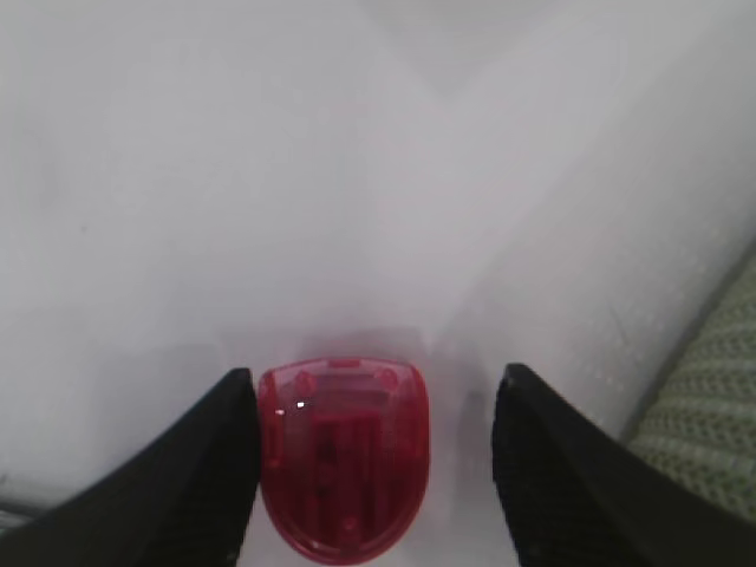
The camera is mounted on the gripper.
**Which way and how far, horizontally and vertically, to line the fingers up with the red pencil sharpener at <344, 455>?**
left: 0.007 m, then down: 0.014 m

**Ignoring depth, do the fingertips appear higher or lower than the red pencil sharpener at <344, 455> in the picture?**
higher

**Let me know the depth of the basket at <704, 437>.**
about 0.121 m

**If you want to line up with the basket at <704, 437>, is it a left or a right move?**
right

